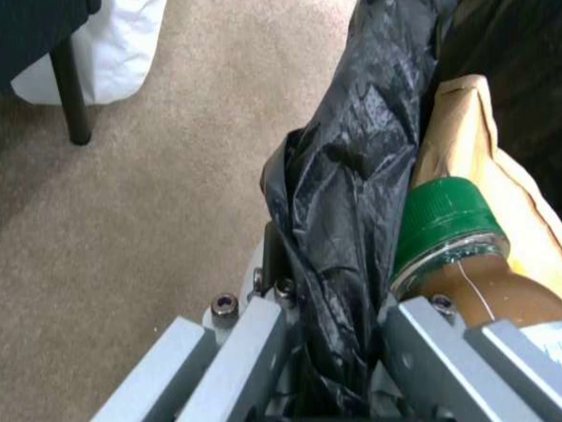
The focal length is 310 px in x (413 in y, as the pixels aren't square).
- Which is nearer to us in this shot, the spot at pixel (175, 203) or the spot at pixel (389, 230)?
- the spot at pixel (389, 230)
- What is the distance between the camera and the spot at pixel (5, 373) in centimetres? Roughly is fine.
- 35 cm
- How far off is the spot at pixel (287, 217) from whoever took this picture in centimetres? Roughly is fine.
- 10 cm
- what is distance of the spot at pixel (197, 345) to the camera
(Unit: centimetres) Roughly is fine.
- 8 cm
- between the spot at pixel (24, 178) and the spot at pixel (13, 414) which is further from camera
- the spot at pixel (24, 178)
